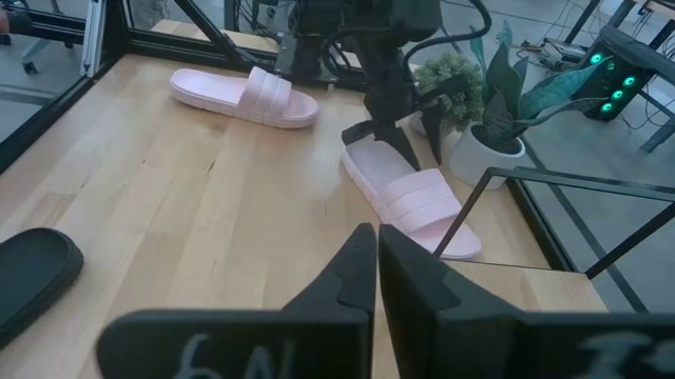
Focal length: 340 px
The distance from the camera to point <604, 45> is 116 inches.
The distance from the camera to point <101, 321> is 12 inches.
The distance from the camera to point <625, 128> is 116 inches.
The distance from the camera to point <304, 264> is 16 inches.
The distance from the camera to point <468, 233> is 19 inches.
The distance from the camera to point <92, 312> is 13 inches.
